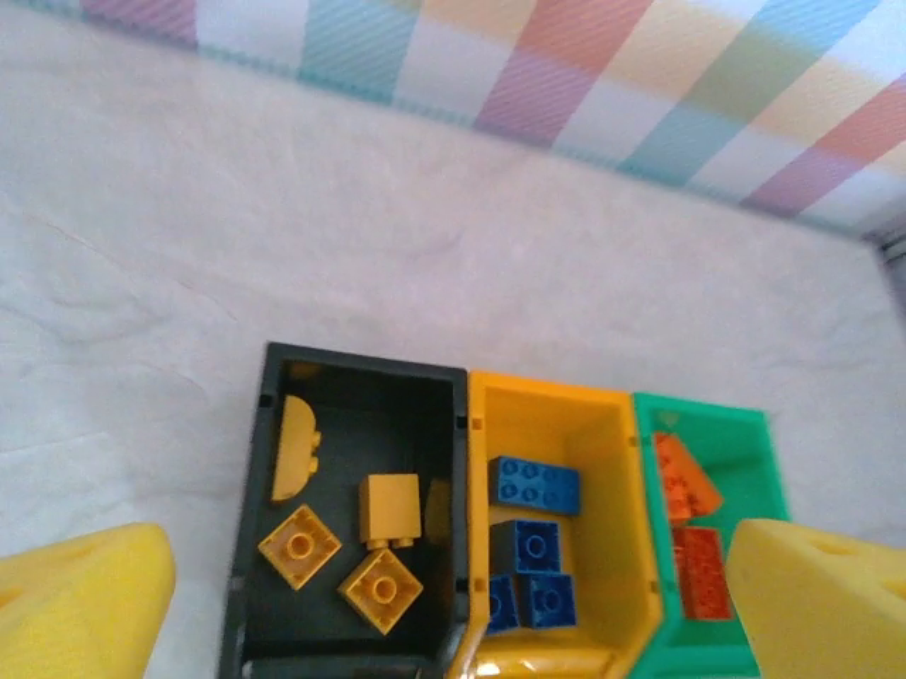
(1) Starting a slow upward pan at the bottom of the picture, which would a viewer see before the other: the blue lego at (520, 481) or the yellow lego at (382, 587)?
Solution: the yellow lego
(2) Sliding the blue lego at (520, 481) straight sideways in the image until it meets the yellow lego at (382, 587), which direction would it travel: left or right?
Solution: left
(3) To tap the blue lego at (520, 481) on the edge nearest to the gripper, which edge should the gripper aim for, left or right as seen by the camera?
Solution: left
